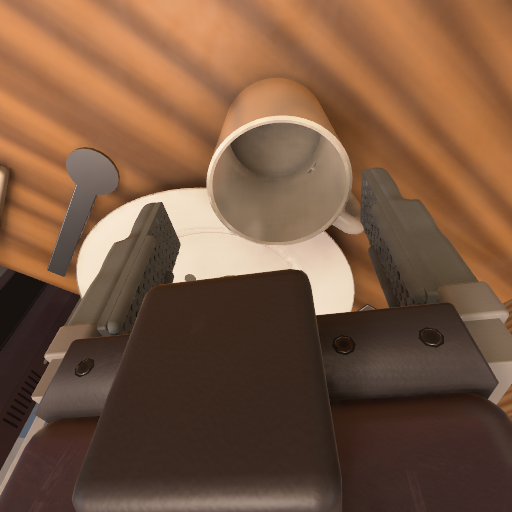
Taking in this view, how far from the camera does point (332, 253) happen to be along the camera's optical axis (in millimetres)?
278

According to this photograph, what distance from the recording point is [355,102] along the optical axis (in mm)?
215

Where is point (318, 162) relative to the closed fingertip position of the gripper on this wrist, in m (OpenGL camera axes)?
(0.041, 0.043, -0.063)

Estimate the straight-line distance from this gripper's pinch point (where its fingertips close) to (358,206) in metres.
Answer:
0.090

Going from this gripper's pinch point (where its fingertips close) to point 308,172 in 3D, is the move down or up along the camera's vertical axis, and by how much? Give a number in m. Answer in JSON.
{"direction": "up", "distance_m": 0.038}

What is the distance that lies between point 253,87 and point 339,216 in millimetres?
96

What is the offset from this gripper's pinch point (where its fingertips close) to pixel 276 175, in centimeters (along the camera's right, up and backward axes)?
(1.3, 4.0, -8.9)

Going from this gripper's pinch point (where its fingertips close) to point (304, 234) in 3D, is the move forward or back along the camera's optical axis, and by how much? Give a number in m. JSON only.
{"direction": "forward", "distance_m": 0.030}

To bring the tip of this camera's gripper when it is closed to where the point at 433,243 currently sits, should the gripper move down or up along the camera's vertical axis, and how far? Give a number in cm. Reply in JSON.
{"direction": "down", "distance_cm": 1.9}

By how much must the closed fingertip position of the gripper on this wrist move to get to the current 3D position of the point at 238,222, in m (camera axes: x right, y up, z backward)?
(-0.014, -0.003, -0.032)

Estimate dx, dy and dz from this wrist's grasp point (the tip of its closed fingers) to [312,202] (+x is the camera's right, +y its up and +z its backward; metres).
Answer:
(0.033, 0.012, -0.046)

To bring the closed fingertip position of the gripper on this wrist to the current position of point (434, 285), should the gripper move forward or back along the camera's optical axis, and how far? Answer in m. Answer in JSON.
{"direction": "back", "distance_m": 0.070}

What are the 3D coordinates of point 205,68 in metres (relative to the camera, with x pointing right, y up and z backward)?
(-0.033, 0.121, -0.203)

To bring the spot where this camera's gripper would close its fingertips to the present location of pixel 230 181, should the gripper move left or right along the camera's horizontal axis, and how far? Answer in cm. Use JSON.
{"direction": "left", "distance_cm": 2.0}

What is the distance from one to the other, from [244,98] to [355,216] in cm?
10.1

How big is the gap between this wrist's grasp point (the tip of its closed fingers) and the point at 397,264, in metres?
0.076

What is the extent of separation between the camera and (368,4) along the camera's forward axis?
0.180 meters

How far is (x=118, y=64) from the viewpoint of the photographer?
0.202 meters

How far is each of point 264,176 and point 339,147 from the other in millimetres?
103

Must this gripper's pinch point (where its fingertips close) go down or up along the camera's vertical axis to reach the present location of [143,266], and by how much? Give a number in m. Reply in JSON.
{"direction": "down", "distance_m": 0.027}
